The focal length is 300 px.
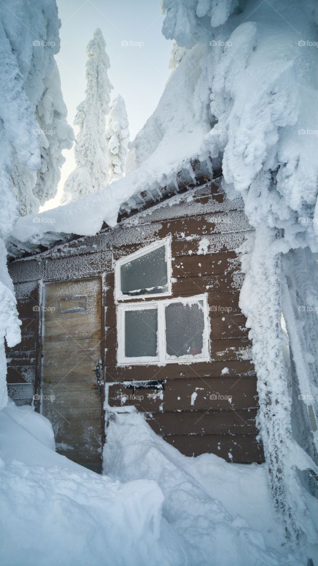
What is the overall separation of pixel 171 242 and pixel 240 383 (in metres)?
2.08

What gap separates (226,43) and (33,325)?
465cm

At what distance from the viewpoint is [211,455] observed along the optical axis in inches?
141

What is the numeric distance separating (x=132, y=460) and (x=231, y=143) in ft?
12.0

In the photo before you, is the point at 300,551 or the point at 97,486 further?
the point at 300,551

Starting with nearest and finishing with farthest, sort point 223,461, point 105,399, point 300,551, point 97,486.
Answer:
point 97,486, point 300,551, point 223,461, point 105,399

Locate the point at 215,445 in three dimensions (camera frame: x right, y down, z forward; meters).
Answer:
(0.68, 1.97, 3.62)

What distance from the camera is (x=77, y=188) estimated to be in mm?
15391

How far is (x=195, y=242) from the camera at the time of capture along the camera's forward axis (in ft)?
13.7

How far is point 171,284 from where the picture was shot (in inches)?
163

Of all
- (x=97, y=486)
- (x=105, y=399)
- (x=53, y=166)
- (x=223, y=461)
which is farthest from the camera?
(x=53, y=166)

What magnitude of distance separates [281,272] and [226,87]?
225 centimetres

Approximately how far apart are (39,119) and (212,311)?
7581mm

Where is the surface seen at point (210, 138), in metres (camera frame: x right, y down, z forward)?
(0.59, -1.66, 3.44)

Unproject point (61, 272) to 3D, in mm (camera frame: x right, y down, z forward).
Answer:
(-1552, -173, 4770)

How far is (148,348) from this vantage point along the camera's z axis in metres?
4.12

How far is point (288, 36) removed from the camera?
3338mm

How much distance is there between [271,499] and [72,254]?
4042mm

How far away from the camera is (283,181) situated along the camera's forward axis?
3029mm

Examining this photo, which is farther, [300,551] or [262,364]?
[262,364]

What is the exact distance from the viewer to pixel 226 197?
412 cm

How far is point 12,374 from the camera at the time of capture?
4.66 metres

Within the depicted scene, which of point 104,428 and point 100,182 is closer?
point 104,428
